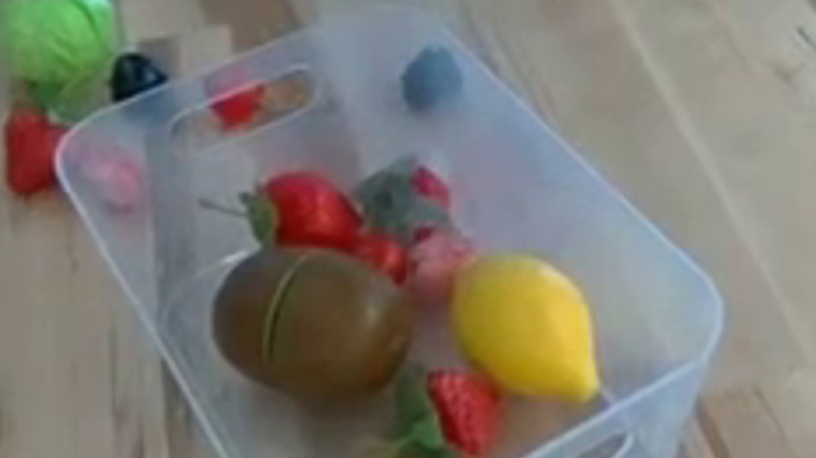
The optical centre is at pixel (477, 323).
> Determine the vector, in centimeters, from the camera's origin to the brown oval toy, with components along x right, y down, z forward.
(-5.9, 0.0, 35.7)
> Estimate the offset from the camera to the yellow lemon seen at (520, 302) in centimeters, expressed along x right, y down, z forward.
(0.6, -0.4, 33.1)
